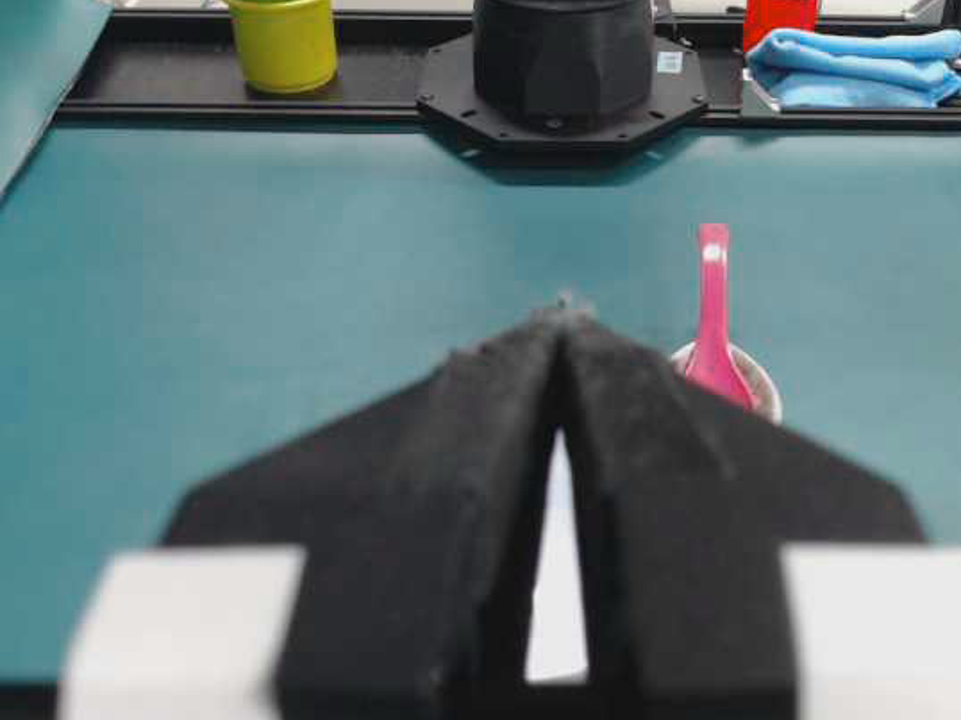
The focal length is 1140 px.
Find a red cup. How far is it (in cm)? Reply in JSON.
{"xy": [781, 2], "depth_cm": 87.8}
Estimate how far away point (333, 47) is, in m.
0.855
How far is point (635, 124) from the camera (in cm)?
77.6
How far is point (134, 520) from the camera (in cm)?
50.0
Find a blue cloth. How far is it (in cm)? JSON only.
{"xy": [858, 65], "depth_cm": 84.3}
